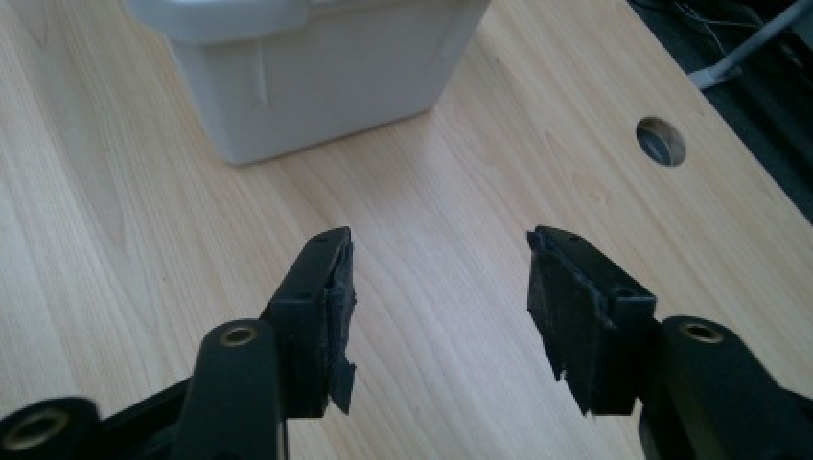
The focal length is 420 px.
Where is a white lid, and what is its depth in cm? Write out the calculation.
Pixel: (196, 22)
Edge pixels: (144, 22), (305, 22)
Apparent size = 305 - 144 = 161 px
Physical size: about 5.7 cm
Distance from the camera = focal length * physical size / apparent size = 420 * 5.7 / 161 = 14.9 cm
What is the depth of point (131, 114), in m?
0.25
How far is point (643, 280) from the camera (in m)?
0.30
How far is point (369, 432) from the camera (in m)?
0.22
